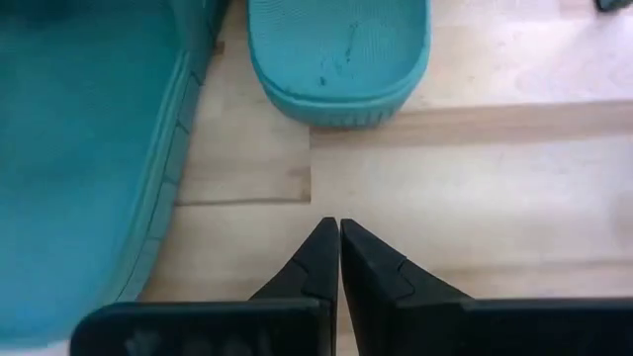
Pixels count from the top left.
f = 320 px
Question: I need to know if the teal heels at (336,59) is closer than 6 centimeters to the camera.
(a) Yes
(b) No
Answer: (b)

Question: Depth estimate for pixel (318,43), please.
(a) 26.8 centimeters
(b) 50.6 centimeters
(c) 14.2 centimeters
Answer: (c)

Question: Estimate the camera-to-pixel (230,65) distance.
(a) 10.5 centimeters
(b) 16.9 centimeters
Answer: (b)

